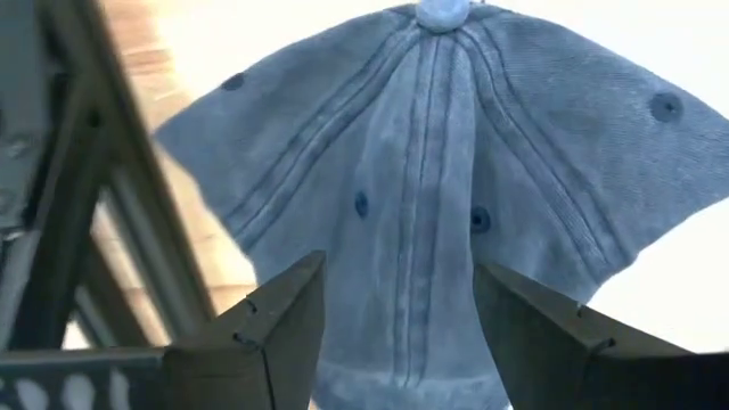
- How should the jaws travel relative to themselves to get to the grey cap?
(A) 10 mm right, 31 mm down, 34 mm forward
(B) 10 mm right, 31 mm up, 34 mm forward
- B
